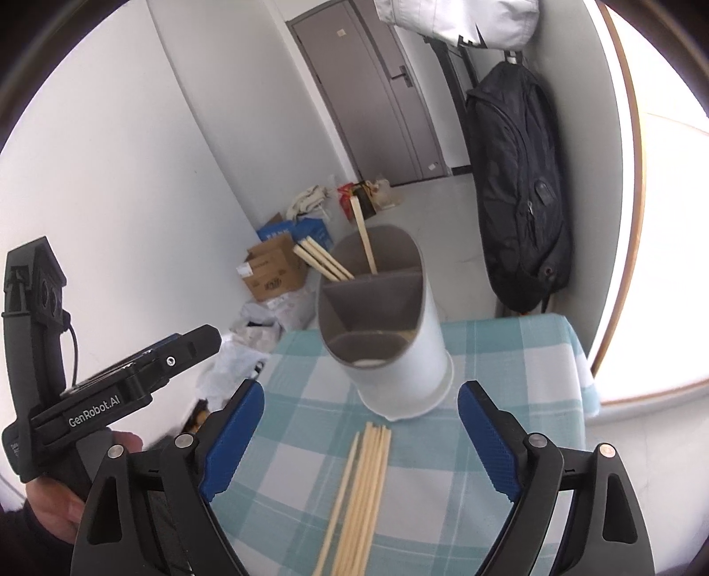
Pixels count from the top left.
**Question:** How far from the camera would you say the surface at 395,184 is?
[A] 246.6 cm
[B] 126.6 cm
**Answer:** A

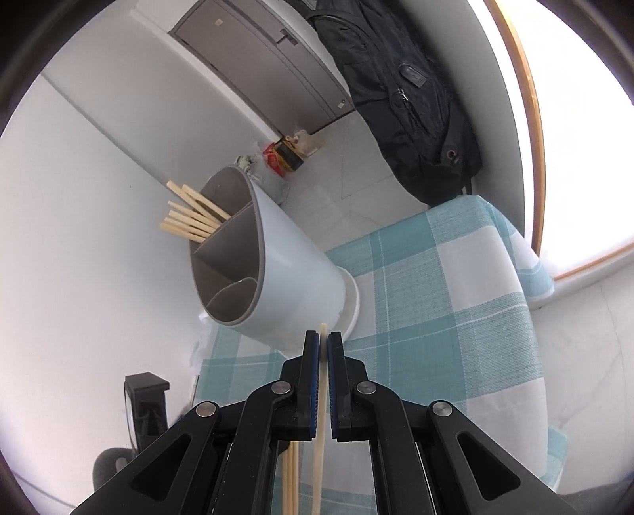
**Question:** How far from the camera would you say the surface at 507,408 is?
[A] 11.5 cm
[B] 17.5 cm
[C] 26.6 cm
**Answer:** A

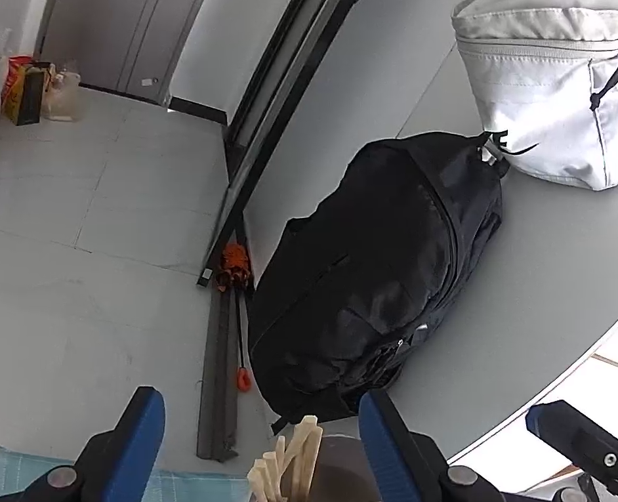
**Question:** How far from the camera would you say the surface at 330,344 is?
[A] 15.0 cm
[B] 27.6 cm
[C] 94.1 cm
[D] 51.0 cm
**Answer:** D

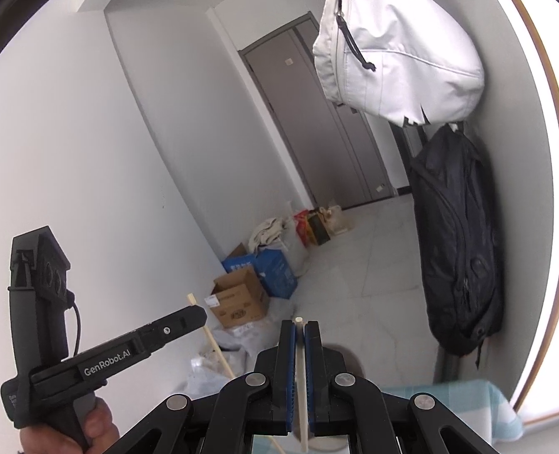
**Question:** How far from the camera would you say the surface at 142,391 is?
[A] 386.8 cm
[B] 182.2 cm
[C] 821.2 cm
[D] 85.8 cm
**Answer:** D

